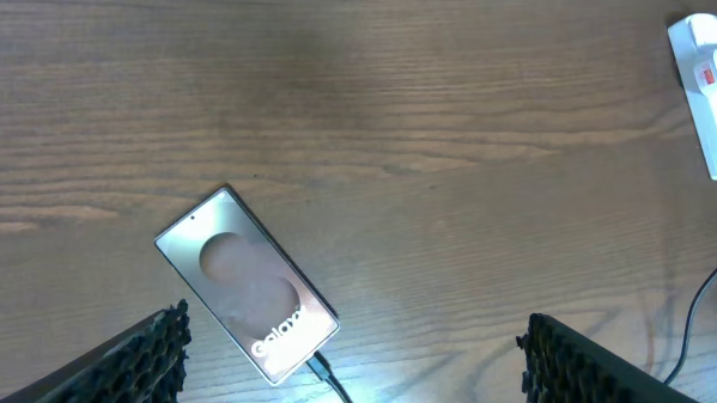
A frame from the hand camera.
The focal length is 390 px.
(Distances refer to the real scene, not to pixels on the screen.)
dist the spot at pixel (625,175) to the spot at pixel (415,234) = 27 cm
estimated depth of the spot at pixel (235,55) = 37 cm
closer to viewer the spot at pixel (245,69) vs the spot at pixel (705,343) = the spot at pixel (245,69)
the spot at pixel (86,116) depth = 34 cm
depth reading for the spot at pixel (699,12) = 51 cm
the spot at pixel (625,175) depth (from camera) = 45 cm
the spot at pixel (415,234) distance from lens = 39 cm
